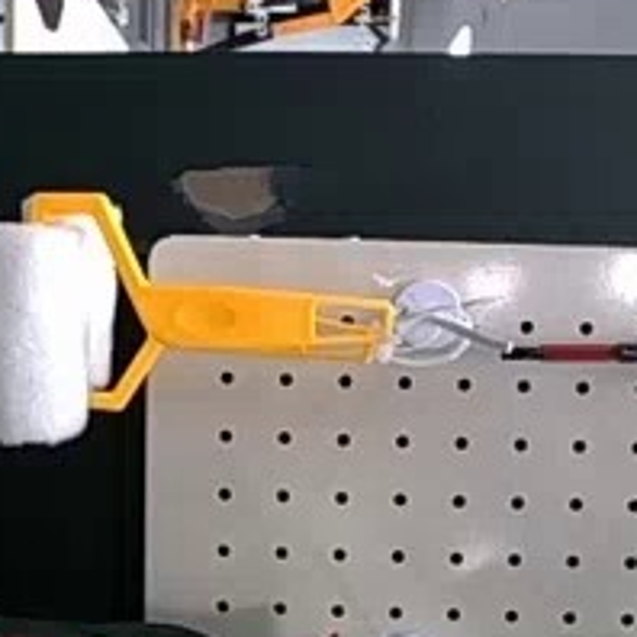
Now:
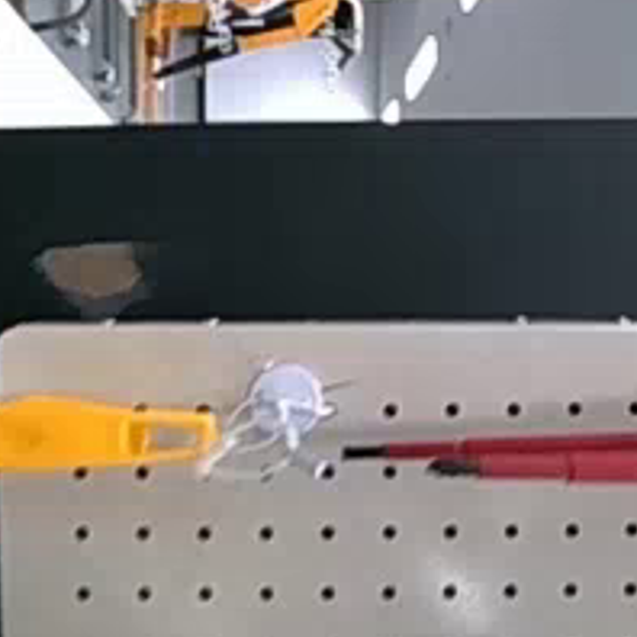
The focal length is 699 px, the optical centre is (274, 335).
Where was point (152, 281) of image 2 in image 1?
[288, 204]
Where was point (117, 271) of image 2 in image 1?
[254, 194]
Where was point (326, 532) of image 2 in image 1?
[460, 442]
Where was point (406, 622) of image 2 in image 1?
[534, 532]
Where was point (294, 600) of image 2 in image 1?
[426, 506]
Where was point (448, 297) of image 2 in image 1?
[575, 226]
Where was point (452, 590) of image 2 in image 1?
[578, 503]
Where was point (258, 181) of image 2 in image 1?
[395, 110]
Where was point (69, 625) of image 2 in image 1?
[210, 523]
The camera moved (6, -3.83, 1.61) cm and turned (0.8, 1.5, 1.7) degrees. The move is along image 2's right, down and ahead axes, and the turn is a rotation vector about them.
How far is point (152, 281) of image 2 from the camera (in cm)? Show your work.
Same point in image 1: (288, 204)
Lens distortion: small
Without the rotation = (288, 204) rotated by (-0.8, -1.5, -1.7) degrees = (266, 214)
Parallax in x = 266 − 152 = 114 px
Pixels from centre = 266 − 274 = -8 px
Depth = (focal length × move right − pixels from centre × move ahead) ÷ parallax = (699 × 6 − (-8) × 1.61) ÷ 114 = (4194 − (-12.88)) ÷ 114 = 4206.88 ÷ 114 = 36.9 cm
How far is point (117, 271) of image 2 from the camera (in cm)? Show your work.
Same point in image 1: (254, 194)
Lens distortion: small
Without the rotation = (254, 194) rotated by (-0.8, -1.5, -1.7) degrees = (232, 205)
Parallax in x = 232 − 117 = 115 px
Pixels from centre = 232 − 274 = -42 px
Depth = (focal length × move right − pixels from centre × move ahead) ÷ parallax = (699 × 6 − (-42) × 1.61) ÷ 115 = (4194 − (-67.62)) ÷ 115 = 4261.62 ÷ 115 = 37.1 cm
